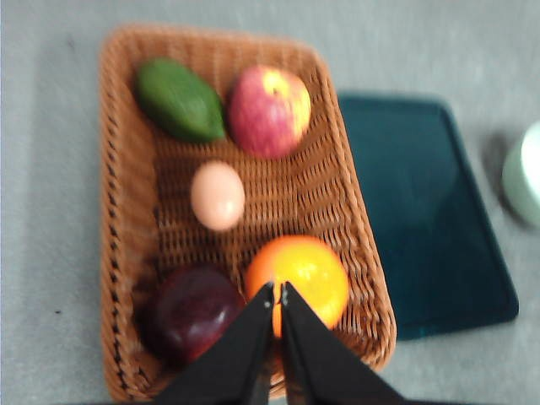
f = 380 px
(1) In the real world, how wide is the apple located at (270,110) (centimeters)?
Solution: 7.2
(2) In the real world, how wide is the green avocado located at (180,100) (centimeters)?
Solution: 5.4
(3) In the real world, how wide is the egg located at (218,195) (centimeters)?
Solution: 4.2
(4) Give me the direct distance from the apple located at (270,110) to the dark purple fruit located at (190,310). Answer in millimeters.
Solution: 163
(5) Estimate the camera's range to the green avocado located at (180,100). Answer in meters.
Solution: 0.305
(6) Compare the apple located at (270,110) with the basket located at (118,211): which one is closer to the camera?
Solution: basket
